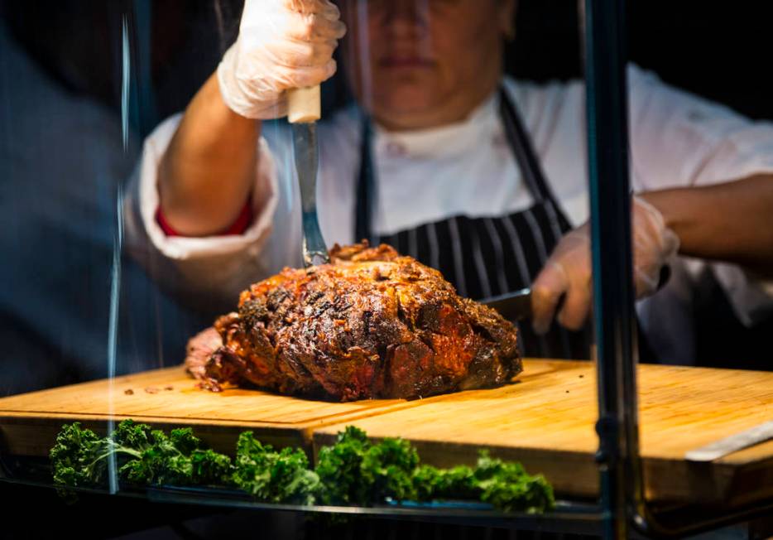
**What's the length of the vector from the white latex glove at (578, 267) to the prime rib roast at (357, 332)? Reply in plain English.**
0.42 meters or so.

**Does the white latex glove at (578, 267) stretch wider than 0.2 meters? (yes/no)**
no

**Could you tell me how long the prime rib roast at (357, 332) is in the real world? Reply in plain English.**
My estimate is 0.32 meters.

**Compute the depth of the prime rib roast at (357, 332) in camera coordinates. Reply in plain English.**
Its depth is about 1.55 meters.

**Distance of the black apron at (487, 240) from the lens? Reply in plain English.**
Roughly 2.14 meters from the viewpoint.

